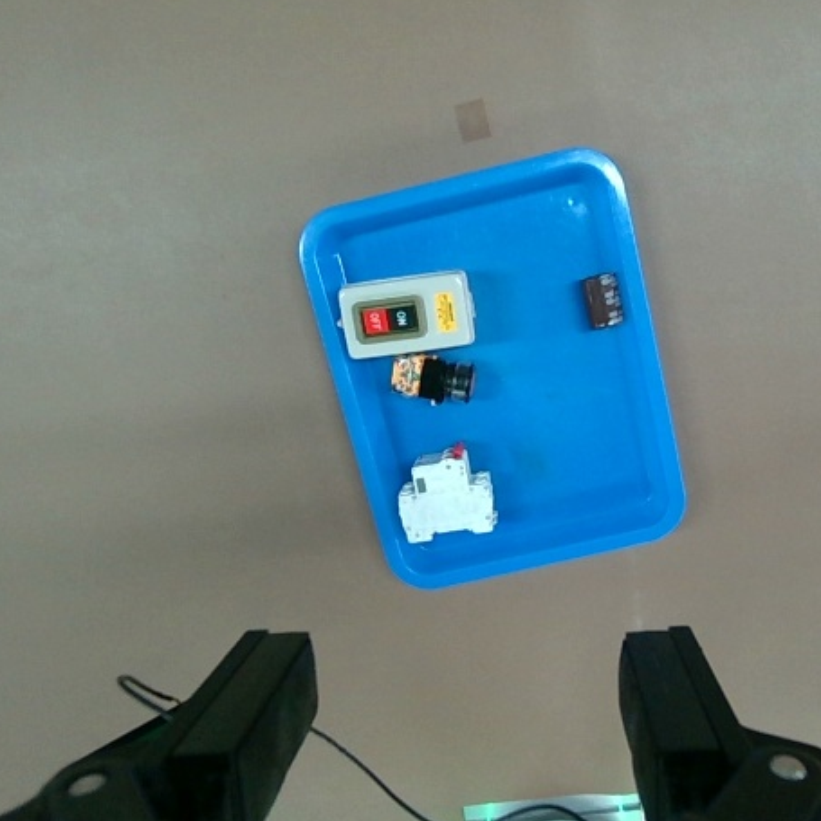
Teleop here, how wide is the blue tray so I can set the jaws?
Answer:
26.3 centimeters
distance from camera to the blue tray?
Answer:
61.3 centimeters
